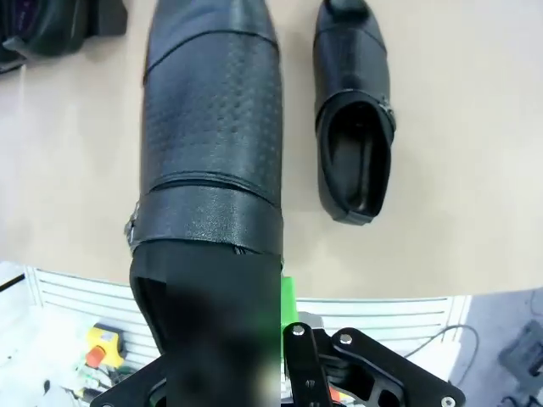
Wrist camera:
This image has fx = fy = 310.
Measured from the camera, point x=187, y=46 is 0.126 meters away.
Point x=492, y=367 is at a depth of 1.376 meters.
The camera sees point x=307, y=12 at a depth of 0.321 meters.
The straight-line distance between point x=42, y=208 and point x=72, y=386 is 0.500 meters.
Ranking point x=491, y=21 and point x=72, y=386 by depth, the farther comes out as point x=72, y=386.
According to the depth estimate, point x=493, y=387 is 1.411 meters from the camera.
